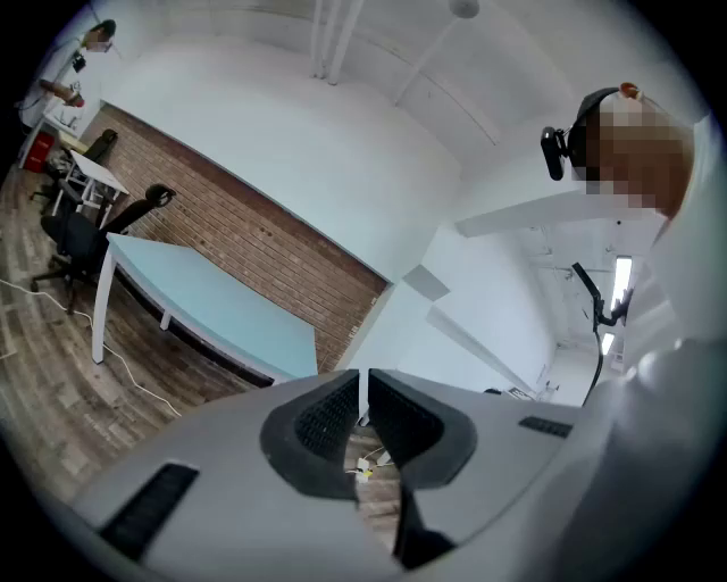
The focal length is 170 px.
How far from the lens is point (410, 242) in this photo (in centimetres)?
142.2

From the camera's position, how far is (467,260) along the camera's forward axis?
66.54 inches

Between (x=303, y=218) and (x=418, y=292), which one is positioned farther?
(x=418, y=292)

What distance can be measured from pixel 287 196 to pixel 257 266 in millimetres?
562

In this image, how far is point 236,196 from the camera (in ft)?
3.409

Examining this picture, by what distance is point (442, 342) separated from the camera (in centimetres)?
174.8

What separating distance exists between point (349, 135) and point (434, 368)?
244.8 centimetres

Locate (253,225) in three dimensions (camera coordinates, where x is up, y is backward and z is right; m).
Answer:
(0.471, -1.121, -0.819)

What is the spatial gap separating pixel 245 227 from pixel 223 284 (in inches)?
19.90

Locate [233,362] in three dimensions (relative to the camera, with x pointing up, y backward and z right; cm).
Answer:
(-60.0, -113.6, -105.2)

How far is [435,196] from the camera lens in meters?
1.466

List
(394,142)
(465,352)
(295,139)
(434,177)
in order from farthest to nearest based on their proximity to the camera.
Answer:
(465,352)
(434,177)
(394,142)
(295,139)

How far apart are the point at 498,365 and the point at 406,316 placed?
2.243m

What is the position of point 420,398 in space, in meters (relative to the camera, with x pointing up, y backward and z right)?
(-0.053, -0.071, 0.027)

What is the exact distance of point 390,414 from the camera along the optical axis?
82 millimetres

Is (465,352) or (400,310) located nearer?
(400,310)

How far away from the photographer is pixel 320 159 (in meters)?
1.101

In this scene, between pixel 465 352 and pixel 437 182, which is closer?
pixel 437 182

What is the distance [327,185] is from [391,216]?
557mm

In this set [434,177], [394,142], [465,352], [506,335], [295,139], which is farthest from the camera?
[506,335]

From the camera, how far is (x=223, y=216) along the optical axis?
1022 mm

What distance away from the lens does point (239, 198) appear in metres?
1.048

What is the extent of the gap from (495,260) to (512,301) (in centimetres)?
84.5
